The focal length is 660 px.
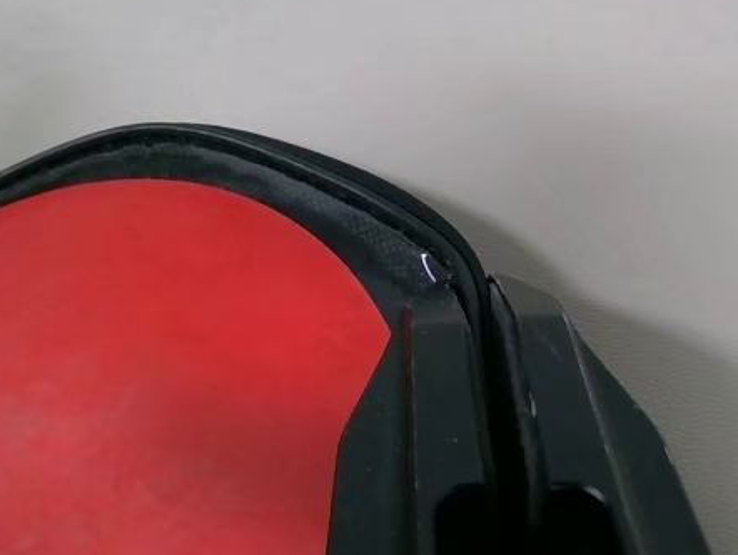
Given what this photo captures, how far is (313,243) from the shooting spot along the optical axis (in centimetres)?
10.9

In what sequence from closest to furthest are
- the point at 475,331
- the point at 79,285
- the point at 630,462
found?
the point at 630,462, the point at 475,331, the point at 79,285

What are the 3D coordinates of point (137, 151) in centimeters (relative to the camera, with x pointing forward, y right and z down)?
(13.9, -4.8, -2.7)

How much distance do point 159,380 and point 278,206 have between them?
3.6cm

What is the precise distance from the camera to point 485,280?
9.5 centimetres

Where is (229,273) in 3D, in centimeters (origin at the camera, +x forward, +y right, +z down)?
(11.2, -2.3, -0.1)

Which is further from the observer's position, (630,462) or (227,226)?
(227,226)

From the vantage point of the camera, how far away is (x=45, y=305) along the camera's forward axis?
125 millimetres

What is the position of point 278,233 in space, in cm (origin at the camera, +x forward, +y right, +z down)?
(11.2, -1.5, -0.8)

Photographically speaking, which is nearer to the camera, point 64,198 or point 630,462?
point 630,462

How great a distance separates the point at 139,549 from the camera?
0.100 meters

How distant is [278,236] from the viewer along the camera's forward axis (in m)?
0.111

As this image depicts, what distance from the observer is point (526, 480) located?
6.5 centimetres

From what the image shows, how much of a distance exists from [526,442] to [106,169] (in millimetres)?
111

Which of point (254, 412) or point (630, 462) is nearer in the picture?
point (630, 462)

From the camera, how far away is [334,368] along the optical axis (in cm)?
10.0

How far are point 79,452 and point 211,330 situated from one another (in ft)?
0.095

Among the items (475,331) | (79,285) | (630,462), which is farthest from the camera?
(79,285)

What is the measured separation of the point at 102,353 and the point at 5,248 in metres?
0.036

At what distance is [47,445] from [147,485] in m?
0.022

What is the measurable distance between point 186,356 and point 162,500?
0.87 inches

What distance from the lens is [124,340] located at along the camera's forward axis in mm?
116

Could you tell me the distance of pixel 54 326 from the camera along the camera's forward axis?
122 mm
